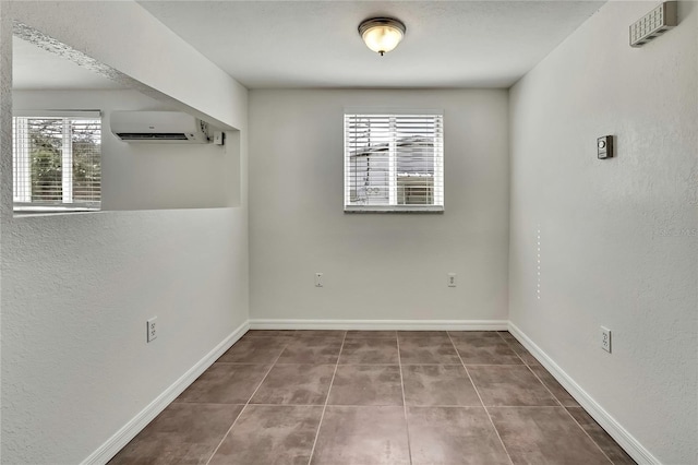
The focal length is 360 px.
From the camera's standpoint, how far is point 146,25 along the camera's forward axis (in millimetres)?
2027

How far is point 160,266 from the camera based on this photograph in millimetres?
2189

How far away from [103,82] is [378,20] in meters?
2.87

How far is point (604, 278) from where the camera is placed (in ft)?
6.60

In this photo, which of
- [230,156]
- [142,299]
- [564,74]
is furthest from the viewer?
[230,156]

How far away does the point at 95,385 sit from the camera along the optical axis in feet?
5.47

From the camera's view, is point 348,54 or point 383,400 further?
point 348,54

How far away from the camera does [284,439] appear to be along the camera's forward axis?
1879mm

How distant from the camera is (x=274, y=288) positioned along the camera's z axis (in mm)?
3621

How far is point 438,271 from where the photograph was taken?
3.58m

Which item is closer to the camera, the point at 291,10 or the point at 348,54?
the point at 291,10

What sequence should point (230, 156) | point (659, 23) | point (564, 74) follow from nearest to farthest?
point (659, 23) < point (564, 74) < point (230, 156)

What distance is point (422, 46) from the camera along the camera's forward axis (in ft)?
8.32

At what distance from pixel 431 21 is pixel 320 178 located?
5.76 ft

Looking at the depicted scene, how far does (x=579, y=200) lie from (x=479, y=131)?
1.48 metres

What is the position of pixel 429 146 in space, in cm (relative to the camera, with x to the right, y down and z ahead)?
(80, -85, 357)

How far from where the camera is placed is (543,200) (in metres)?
2.80

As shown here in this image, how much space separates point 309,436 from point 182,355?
1.08 metres

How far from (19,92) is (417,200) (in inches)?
166

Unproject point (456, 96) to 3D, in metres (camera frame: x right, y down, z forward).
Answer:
(1.05, -1.33, 3.52)

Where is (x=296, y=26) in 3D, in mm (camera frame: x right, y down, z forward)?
(-331, -1288, 2258)

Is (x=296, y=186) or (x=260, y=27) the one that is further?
(x=296, y=186)

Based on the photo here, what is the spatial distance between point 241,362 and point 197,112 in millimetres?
1937
